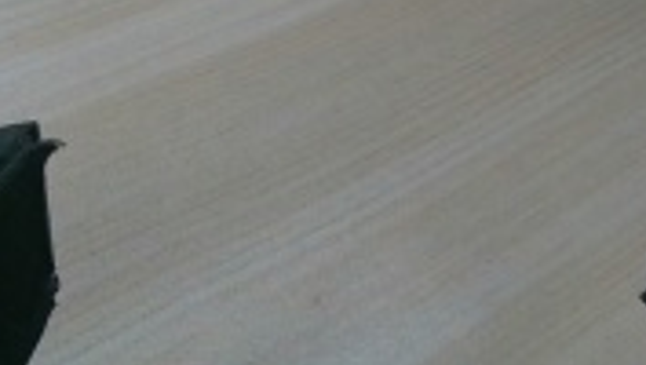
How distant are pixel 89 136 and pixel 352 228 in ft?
0.183

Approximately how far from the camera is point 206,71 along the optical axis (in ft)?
0.563

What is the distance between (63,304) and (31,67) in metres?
0.059

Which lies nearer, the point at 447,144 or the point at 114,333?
the point at 114,333

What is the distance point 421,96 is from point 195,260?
63mm

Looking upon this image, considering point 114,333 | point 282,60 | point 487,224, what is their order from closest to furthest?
1. point 114,333
2. point 487,224
3. point 282,60

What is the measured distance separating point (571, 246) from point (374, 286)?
40mm

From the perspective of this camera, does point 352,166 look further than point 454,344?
Yes

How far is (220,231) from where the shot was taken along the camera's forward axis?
5.82 inches

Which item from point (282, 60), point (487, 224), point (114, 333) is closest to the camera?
point (114, 333)

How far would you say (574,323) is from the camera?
14.4cm

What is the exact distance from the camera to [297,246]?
14.8cm

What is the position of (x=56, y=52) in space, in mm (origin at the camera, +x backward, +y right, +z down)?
(-171, -59, -29)

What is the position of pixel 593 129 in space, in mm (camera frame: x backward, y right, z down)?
(-173, 58, -12)

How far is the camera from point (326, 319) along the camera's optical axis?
0.458 feet

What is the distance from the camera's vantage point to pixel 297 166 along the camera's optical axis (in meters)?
0.159

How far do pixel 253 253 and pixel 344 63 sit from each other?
54mm

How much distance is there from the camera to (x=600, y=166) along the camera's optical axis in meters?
0.167

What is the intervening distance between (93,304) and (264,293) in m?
0.029

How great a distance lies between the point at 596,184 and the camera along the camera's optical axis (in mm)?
164

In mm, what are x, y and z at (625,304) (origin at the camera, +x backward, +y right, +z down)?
(-147, 54, 22)

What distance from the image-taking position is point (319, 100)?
6.70 inches
